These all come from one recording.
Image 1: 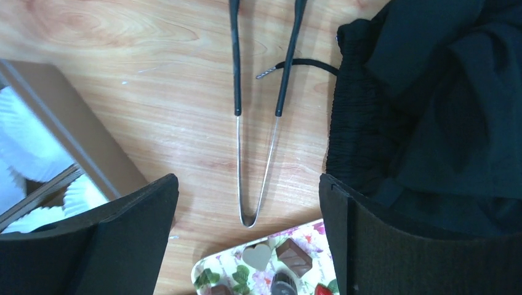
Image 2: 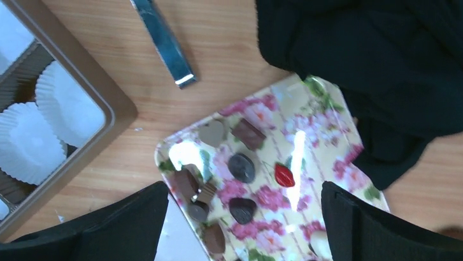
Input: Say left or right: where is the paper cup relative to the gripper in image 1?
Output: left
